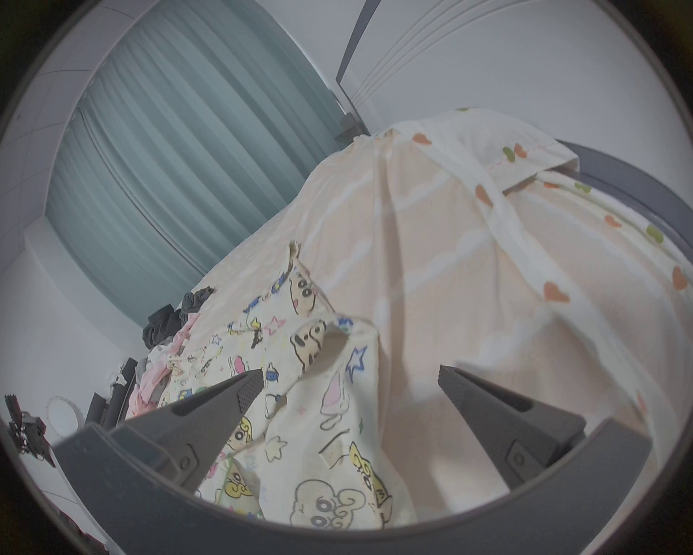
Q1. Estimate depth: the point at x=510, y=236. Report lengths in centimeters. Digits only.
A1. 12.0

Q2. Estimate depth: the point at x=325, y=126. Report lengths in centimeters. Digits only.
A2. 113.4

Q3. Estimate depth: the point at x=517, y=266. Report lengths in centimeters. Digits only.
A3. 11.0

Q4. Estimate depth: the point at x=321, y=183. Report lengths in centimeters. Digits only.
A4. 30.7

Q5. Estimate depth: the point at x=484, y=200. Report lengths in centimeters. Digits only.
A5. 13.3

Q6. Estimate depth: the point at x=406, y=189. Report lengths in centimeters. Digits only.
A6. 17.5

